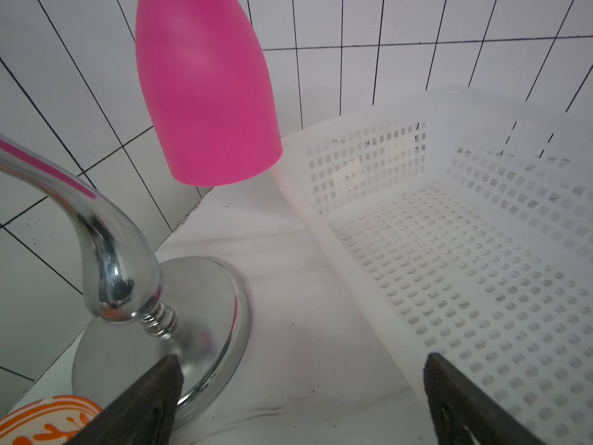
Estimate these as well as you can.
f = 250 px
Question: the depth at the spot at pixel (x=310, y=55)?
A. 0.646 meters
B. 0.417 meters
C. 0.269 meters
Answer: B

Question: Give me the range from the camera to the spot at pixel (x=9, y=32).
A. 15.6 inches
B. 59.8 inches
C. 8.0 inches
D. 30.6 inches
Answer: C

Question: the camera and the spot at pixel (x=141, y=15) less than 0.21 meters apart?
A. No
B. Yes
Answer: B

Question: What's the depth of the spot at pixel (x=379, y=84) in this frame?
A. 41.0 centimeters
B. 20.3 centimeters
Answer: A

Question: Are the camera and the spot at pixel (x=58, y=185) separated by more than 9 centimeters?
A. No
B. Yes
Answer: B

